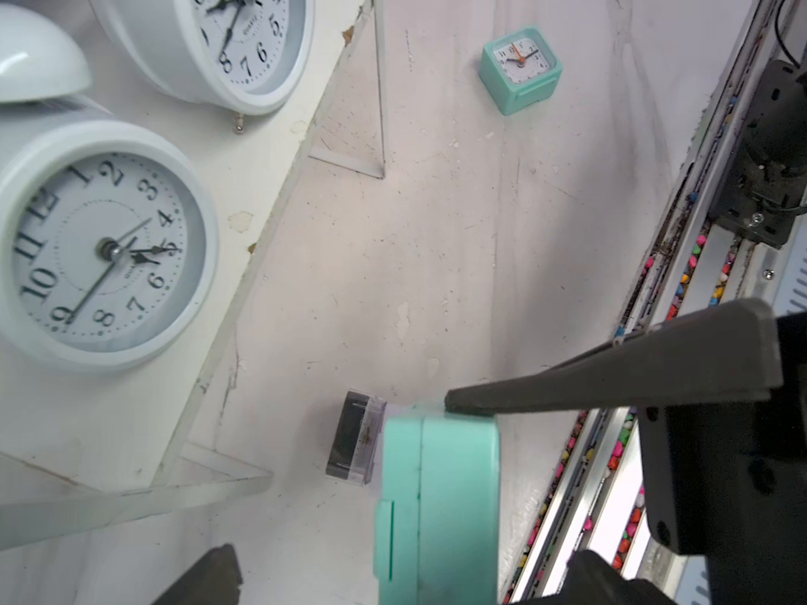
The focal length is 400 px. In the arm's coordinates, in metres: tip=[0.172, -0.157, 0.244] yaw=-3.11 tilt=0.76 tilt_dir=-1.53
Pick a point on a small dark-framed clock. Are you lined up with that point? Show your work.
Small dark-framed clock: pixel (356, 440)
Going straight down, the gripper lands at: (409, 568)
Gap right in the picture ≈ -0.039 m
Gap up in the picture ≈ 0.044 m
Picture right, in the arm's axes = (cos(yaw), sin(yaw)) = (cos(-3.11), sin(-3.11)) = (-1.000, -0.032)
Picture up, in the arm's axes = (-sin(yaw), cos(yaw)) = (0.032, -1.000)
Move = gap right · picture right + gap up · picture up = -0.039 · (-1.000, -0.032) + 0.044 · (0.032, -1.000) = (0.040, -0.043) m
Target = tip + move = (0.172, -0.157) + (0.040, -0.043) = (0.212, -0.200) m
Distance to move = √(0.040² + (-0.043)²) = 0.059 m
Lined up (within 0.02 m)? 0.059 ≥ 0.02, so no
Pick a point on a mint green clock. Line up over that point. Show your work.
Mint green clock: pixel (439, 537)
Going straight down, the gripper lands at: (409, 568)
Gap right in the picture ≈ 0.008 m
Gap up in the picture ≈ 0.008 m
Picture right, in the arm's axes = (cos(yaw), sin(yaw)) = (cos(-3.11), sin(-3.11)) = (-1.000, -0.032)
Picture up, in the arm's axes = (-sin(yaw), cos(yaw)) = (0.032, -1.000)
Move = gap right · picture right + gap up · picture up = 0.008 · (-1.000, -0.032) + 0.008 · (0.032, -1.000) = (-0.008, -0.008) m
Target = tip + move = (0.172, -0.157) + (-0.008, -0.008) = (0.164, -0.165) m
Distance to move = √((-0.008)² + (-0.008)²) = 0.011 m
Lined up before moving (within 0.02 m)? 0.011 < 0.02, so yes
